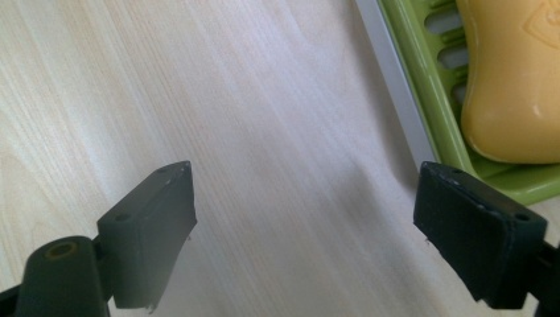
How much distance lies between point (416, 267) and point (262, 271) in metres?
0.074

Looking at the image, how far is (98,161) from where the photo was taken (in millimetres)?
142

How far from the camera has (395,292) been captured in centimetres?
13.6

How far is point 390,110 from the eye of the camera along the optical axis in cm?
14.0

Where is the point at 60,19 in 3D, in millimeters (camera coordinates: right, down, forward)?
(-113, -71, 146)

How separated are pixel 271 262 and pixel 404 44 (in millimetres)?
111

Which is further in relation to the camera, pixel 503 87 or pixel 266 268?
pixel 266 268

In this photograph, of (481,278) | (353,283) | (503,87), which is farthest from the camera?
(353,283)

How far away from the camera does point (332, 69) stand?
142 millimetres

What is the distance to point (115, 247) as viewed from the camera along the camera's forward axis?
6.4 cm

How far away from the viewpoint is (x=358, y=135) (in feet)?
0.459

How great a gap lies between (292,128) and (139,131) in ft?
0.249

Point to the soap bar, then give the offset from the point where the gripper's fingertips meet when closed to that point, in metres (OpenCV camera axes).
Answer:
(509, 79), offset (0.074, -0.035, -0.009)

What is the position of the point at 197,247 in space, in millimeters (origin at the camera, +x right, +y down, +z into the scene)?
(-40, 43, 139)

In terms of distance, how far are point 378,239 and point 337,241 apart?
0.020m

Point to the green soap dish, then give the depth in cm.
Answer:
(424, 79), 10.8 cm

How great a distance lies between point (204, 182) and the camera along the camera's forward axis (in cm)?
14.0

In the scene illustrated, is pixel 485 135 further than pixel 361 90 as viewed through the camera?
No

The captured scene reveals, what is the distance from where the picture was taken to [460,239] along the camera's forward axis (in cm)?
7.5
